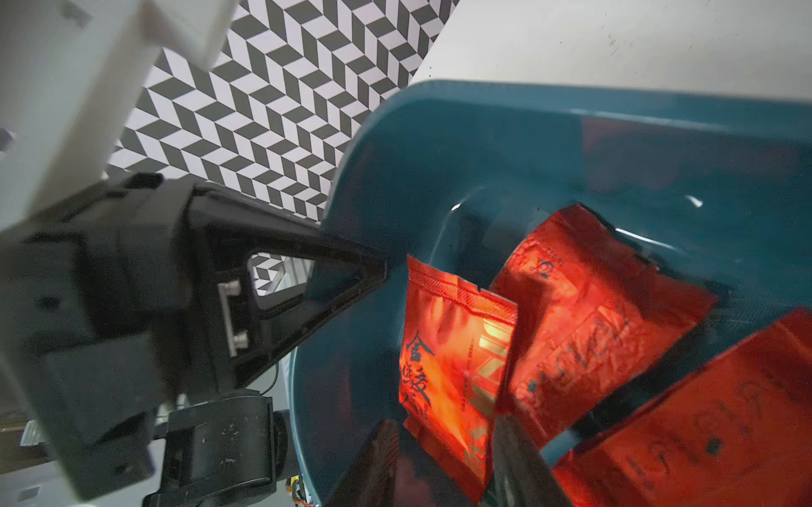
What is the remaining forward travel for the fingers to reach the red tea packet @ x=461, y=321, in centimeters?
3.3cm
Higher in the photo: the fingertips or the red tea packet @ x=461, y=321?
the red tea packet @ x=461, y=321
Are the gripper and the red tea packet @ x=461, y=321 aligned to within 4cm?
yes
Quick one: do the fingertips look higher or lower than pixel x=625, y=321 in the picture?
lower
